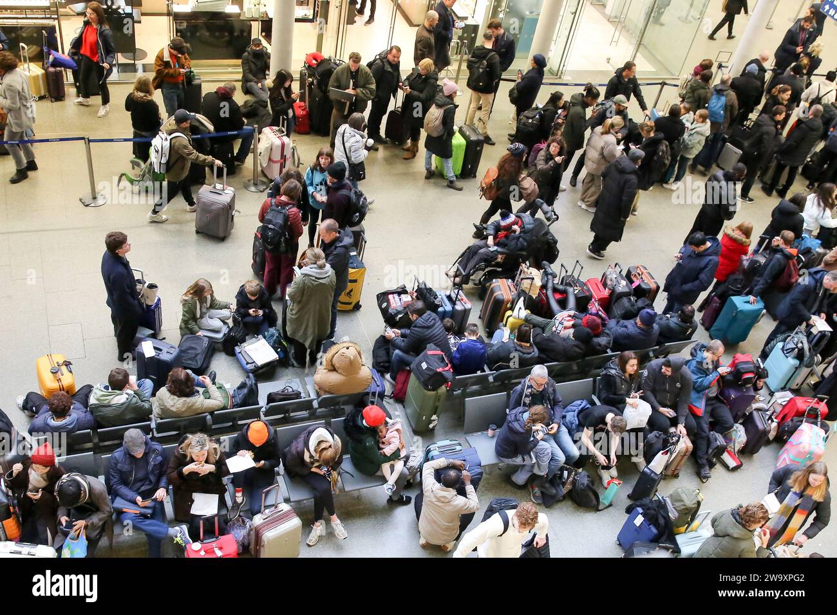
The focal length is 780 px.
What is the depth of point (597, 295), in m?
9.602
